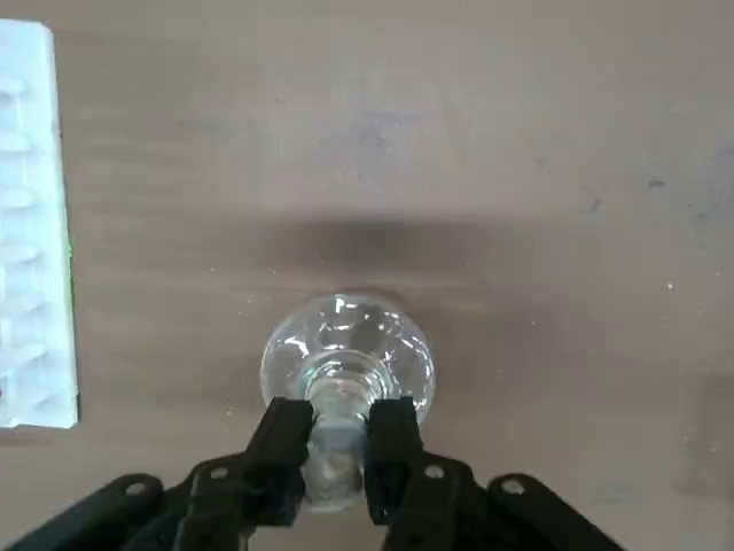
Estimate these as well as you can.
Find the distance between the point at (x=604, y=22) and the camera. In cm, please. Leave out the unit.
21.5
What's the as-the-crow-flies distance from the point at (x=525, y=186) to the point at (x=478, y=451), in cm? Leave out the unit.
15.7
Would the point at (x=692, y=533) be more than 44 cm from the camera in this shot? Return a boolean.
false
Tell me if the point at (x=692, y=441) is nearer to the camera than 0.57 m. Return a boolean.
true
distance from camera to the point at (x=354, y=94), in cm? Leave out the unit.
22.4
